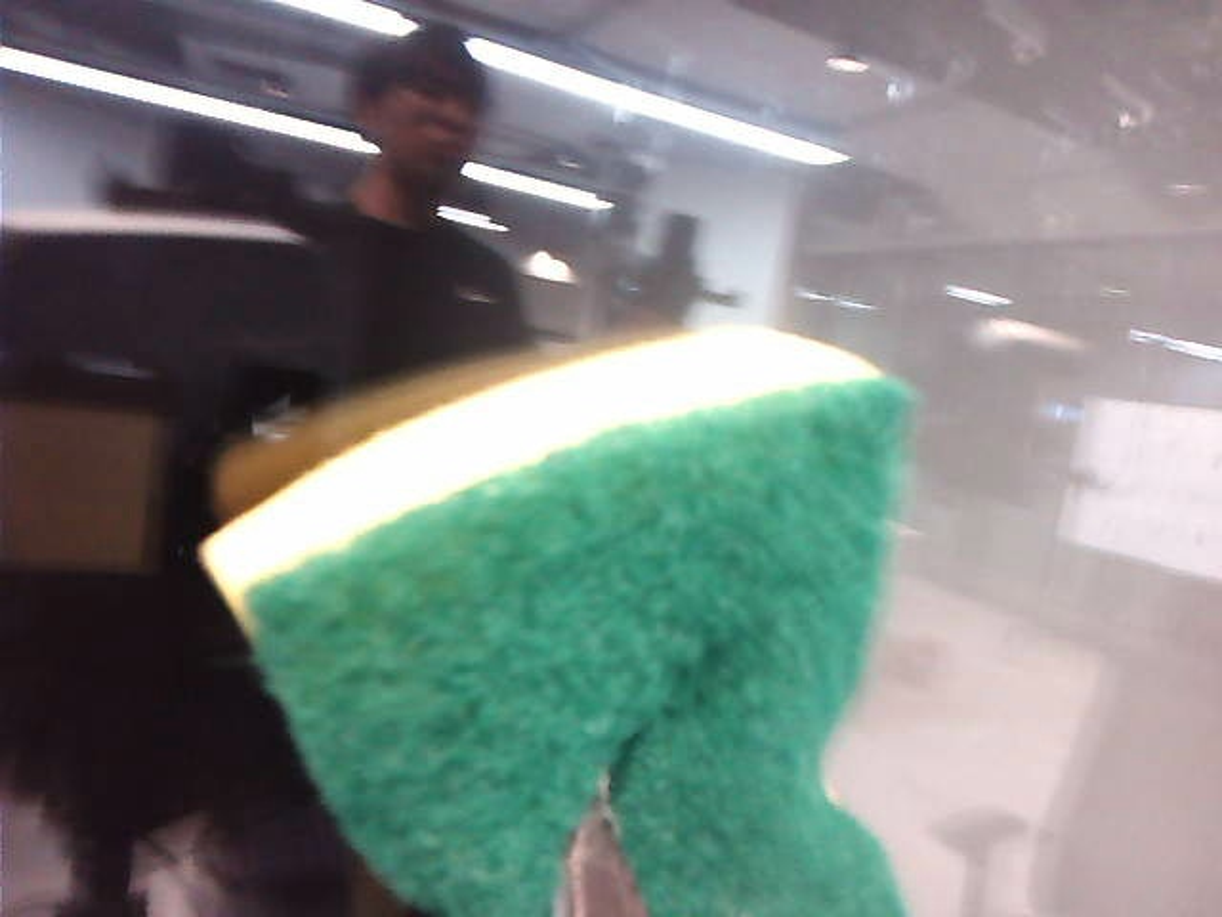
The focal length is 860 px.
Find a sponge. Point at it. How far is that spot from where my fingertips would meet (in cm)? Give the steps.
Where the fingertips would meet: at (542, 808), depth ≈ 9.5 cm
Sponge: at (596, 568), depth ≈ 8.4 cm
Ahead = object depth - fingertip depth = 8.4 - 9.5 = -1.1 cm
Right of the fingertips ≈ 0.6 cm
Down from the fingertips ≈ -2.7 cm
Straight-line distance = sqrt(ahead^2 + right^2 + down^2) = sqrt((-1.1)^2 + 0.6^2 + (-2.7)^2) = 3.0 cm
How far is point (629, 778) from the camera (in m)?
0.097
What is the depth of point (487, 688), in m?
0.081
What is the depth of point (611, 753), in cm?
9.2
